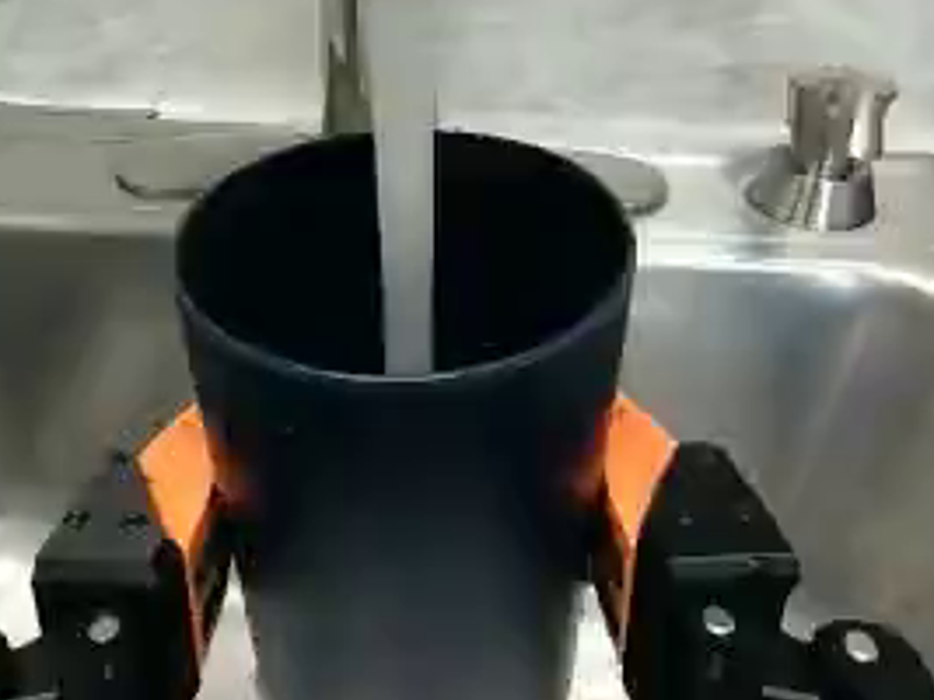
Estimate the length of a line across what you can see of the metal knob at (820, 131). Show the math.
Physical size ~ 6.6 cm
Edges: (804, 229), (831, 70)
Size in the image = sqrt((831 - 804)**2 + (229 - 70)**2) = 161 px
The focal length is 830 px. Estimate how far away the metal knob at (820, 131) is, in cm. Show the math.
Distance from the camera = focal length * physical size / size in the image = 830 * 6.6 / 161 = 34.0 cm
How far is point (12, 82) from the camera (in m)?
0.479
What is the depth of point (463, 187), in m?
0.154
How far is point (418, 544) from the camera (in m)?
0.114
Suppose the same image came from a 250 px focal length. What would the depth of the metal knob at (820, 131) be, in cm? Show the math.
Distance from the camera = focal length * physical size / size in the image = 250 * 6.6 / 161 = 10.2 cm
